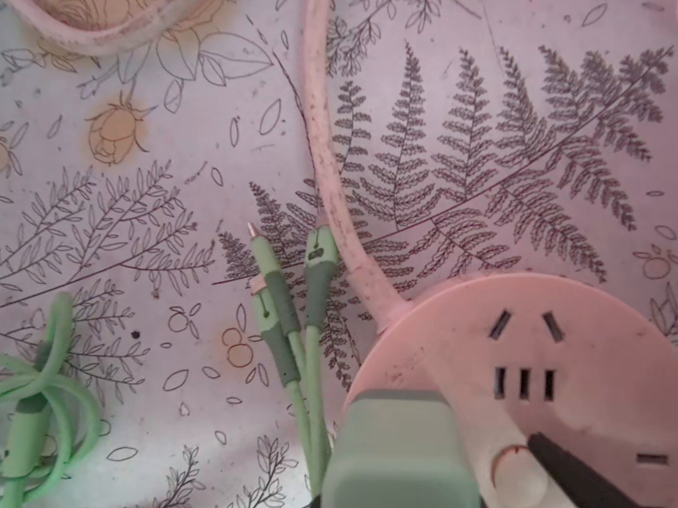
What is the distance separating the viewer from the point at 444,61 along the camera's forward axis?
0.135 metres

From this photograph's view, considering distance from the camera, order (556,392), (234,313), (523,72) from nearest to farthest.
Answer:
(556,392) → (523,72) → (234,313)

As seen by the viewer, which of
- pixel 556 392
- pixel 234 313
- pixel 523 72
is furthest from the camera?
pixel 234 313

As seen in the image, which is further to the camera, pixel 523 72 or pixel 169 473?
pixel 169 473

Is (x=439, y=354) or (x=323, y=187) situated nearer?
(x=439, y=354)

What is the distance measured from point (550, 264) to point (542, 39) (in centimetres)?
6.6

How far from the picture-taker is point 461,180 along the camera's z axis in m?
0.134

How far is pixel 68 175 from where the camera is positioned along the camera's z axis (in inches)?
6.35

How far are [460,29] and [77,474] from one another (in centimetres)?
19.0

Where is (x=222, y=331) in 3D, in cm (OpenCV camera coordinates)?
(-3.8, 2.5, 15.1)

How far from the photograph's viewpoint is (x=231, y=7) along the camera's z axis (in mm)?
149

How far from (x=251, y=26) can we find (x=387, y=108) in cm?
5.2

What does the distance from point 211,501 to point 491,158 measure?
14.2 cm

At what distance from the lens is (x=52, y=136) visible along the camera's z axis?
0.162 meters

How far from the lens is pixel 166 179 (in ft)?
0.506

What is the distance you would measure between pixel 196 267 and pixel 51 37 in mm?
83

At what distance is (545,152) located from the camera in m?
0.128

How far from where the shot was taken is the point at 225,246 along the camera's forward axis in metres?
0.150

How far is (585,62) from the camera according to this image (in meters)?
0.125

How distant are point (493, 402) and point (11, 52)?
189 mm

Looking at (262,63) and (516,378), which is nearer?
(516,378)

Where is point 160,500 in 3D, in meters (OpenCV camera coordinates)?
(-0.060, 0.080, 0.155)

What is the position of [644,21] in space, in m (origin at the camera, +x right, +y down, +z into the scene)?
(0.095, -0.067, 0.122)
